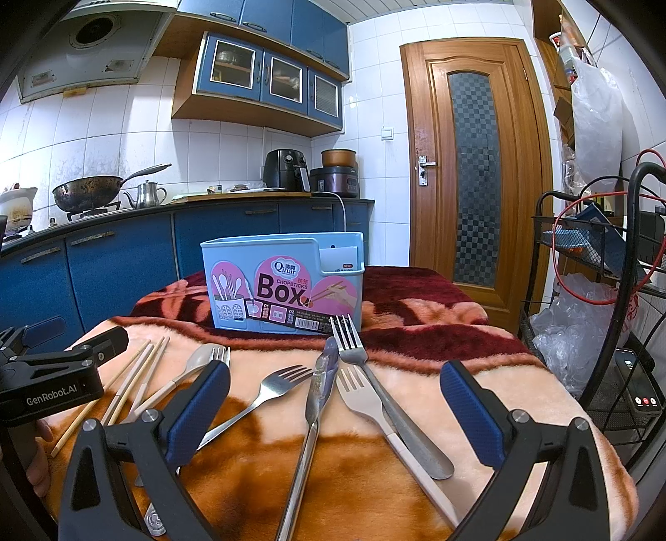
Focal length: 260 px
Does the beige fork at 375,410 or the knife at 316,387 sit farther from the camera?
knife

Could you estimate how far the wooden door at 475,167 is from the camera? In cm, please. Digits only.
111.3

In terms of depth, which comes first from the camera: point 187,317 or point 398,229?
point 187,317

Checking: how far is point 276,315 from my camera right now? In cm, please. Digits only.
27.8

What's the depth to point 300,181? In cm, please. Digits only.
126.6

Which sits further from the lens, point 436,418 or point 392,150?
point 392,150

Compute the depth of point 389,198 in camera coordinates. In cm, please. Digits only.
152.1

